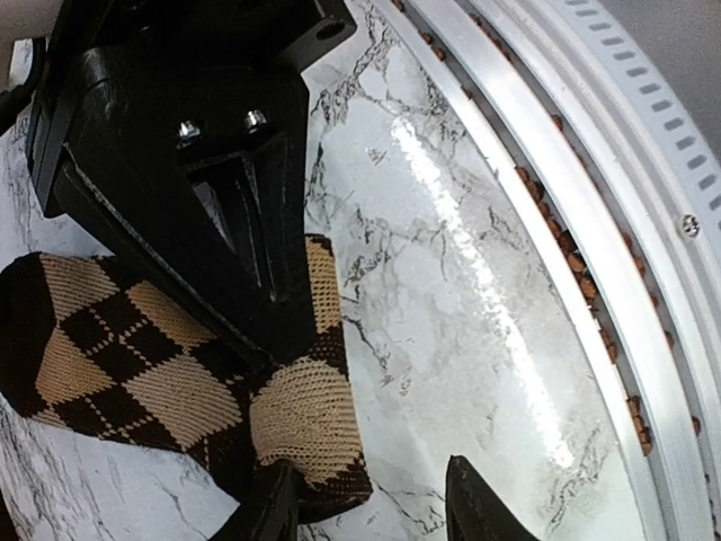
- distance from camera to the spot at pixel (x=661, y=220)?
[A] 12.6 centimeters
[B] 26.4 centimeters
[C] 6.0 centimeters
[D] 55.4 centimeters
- A
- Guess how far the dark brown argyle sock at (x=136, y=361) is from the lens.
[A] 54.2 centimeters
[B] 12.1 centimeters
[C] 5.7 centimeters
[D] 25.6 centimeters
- B
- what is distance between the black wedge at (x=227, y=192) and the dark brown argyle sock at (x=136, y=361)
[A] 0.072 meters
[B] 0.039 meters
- A
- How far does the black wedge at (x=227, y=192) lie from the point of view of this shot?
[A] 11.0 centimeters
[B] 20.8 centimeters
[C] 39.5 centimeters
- A
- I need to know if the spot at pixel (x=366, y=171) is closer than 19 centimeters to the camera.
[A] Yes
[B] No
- A
